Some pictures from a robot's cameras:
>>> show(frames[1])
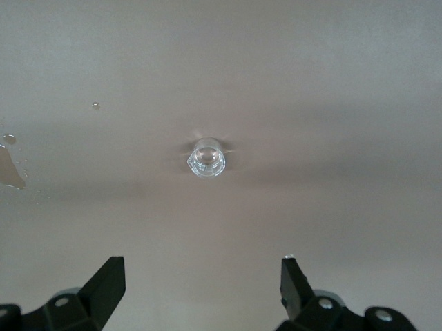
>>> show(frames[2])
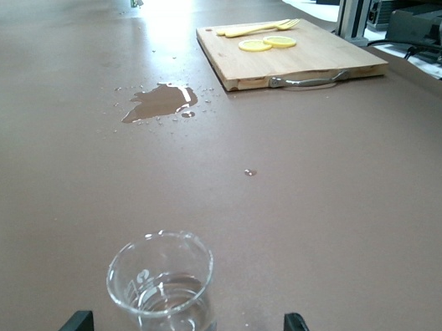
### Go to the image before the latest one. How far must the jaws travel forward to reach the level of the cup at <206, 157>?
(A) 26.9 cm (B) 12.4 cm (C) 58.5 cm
A

